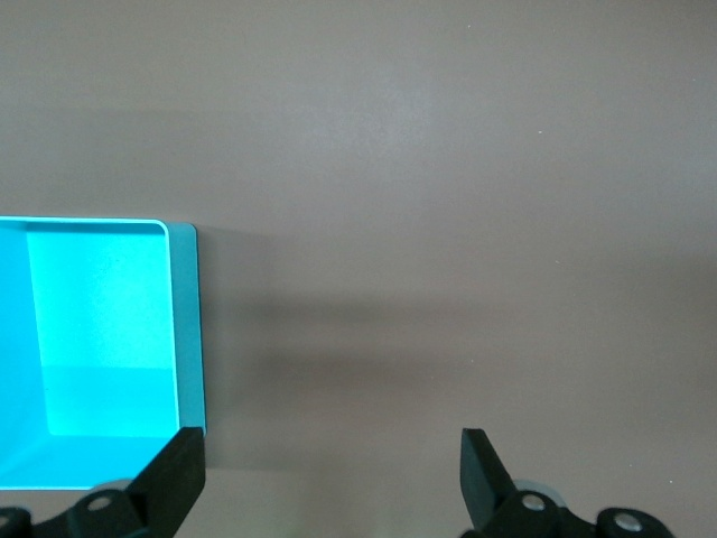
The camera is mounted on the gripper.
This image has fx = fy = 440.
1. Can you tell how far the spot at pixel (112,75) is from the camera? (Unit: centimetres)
52.3 centimetres
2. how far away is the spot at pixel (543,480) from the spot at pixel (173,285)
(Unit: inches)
22.3 inches
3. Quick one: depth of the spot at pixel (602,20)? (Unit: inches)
20.1 inches
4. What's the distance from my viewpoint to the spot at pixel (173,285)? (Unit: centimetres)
47.1 centimetres
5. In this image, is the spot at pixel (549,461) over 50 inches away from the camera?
no
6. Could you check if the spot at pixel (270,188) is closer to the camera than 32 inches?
yes
